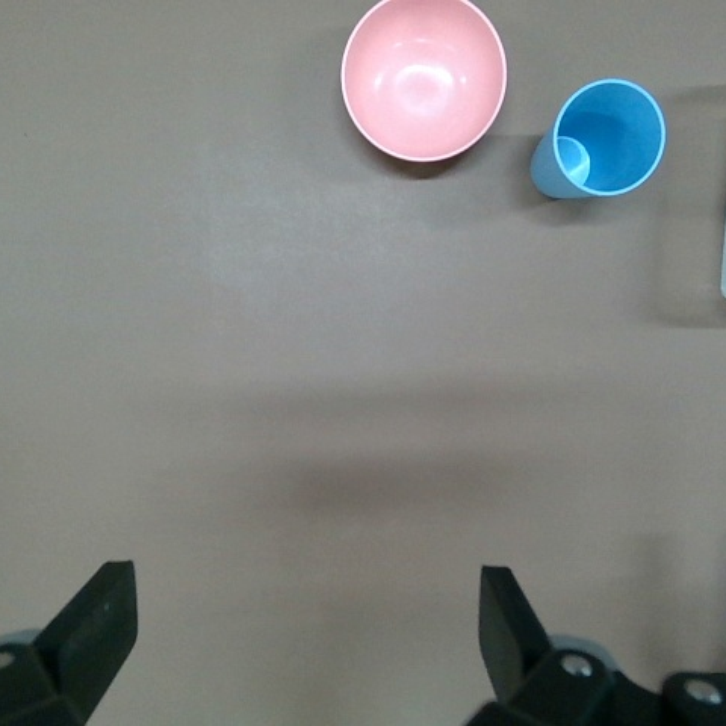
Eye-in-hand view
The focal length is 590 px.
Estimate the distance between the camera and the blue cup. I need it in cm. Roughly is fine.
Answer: 51 cm
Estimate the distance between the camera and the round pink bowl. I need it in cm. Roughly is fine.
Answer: 51 cm
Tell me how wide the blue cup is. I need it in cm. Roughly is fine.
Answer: 9 cm
